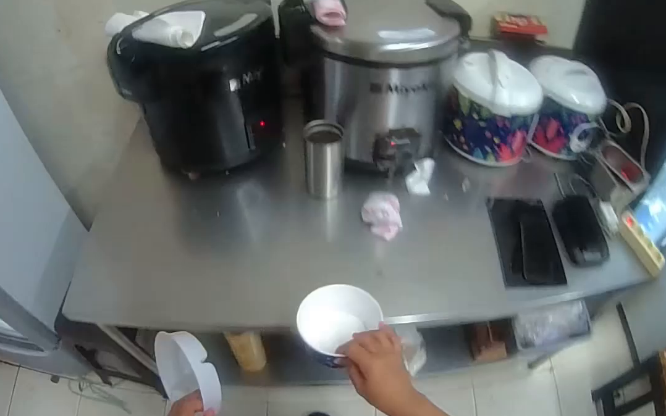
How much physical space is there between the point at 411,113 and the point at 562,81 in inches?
18.06

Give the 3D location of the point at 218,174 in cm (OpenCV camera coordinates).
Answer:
(-30.9, -9.1, 100.1)

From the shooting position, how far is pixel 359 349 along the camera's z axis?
48.7 cm

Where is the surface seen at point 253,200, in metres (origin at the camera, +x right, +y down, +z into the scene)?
(-0.220, -0.020, 1.049)

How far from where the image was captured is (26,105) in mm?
988

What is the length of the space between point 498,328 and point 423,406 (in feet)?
2.587

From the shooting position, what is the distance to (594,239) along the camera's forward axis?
0.778 meters

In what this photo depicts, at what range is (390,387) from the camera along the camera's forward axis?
1.444 feet

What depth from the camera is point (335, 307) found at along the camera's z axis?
0.587 m

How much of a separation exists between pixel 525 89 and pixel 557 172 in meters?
0.270

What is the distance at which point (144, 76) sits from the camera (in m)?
0.695

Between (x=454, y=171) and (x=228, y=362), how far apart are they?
38.80 inches

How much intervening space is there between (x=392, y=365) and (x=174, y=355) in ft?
0.939

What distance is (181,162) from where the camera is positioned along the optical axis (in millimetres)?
938

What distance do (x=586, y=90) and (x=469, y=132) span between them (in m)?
0.405

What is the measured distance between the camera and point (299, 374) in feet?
4.061

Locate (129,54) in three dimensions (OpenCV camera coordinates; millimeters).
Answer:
(-396, -309, 638)

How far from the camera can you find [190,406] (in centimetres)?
35.9
